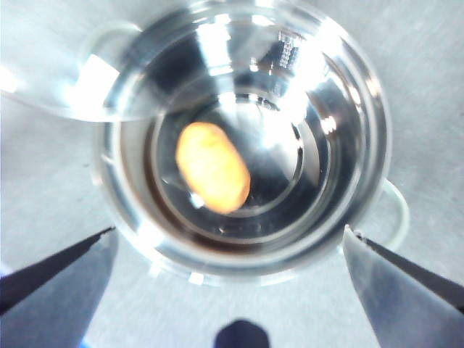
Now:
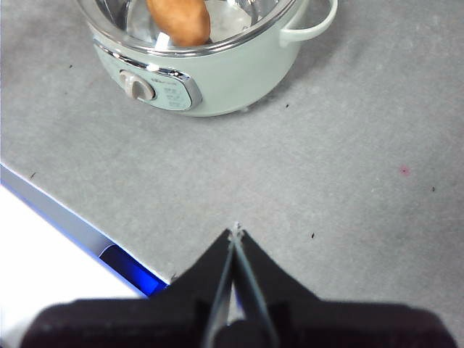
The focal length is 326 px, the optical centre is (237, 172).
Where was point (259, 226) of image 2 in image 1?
out of view
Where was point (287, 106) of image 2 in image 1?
hidden
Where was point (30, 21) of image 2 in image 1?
[40, 95]
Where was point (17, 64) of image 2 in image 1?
[26, 152]
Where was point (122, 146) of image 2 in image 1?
[139, 275]
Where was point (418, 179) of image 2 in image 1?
out of view
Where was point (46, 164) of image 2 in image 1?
hidden
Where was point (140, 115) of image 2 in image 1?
hidden
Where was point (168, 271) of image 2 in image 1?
out of view
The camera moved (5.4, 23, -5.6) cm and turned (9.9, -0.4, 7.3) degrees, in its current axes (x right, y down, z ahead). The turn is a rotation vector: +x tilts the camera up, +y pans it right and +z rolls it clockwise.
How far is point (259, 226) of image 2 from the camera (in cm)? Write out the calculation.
Same point in image 1: out of view, so can't triangulate
Depth ~ 37.5 cm
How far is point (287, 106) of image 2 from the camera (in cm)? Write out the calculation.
Same point in image 1: hidden, so can't triangulate
Depth ~ 41.9 cm
